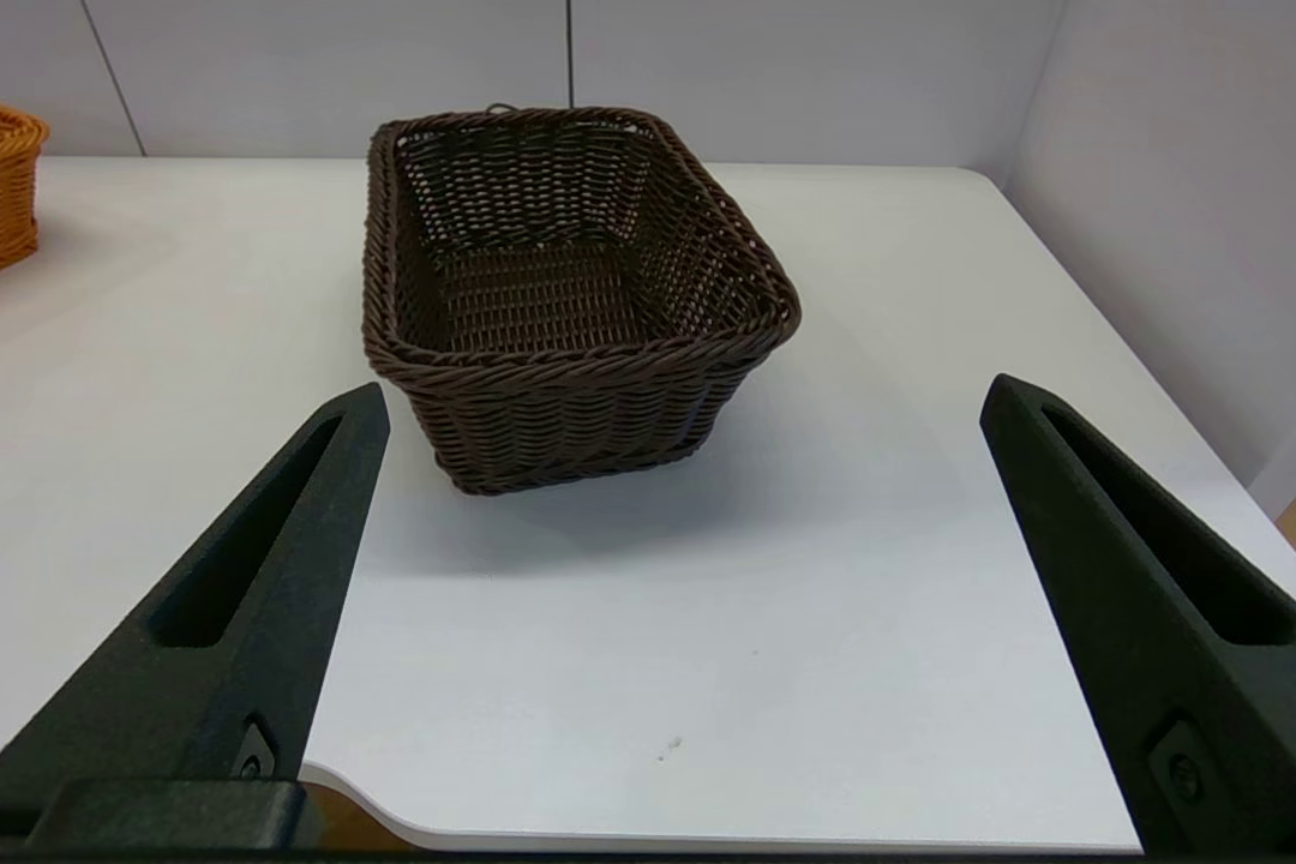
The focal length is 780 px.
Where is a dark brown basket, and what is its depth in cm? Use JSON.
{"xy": [563, 288], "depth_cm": 53.7}
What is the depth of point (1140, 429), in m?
0.432
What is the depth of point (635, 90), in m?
0.679
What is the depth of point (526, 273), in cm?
55.2
